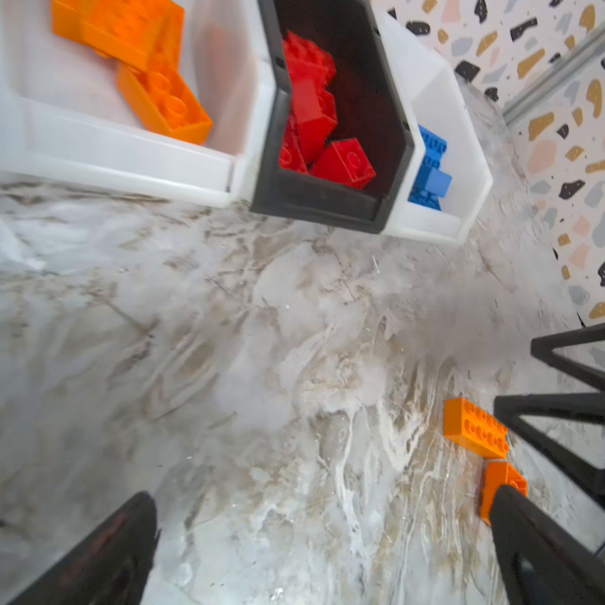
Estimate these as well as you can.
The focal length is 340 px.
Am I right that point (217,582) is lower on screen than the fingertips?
yes
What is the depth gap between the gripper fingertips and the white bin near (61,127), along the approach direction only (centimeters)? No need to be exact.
11
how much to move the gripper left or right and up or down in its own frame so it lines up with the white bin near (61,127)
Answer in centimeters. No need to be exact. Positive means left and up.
[+11, +9]
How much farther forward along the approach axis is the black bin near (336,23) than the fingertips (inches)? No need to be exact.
12
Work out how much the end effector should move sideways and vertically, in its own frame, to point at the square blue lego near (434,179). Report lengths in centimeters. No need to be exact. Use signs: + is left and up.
[-11, +6]
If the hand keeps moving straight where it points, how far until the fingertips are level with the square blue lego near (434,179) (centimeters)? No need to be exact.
27
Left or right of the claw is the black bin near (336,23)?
right
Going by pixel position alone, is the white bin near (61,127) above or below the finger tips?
above
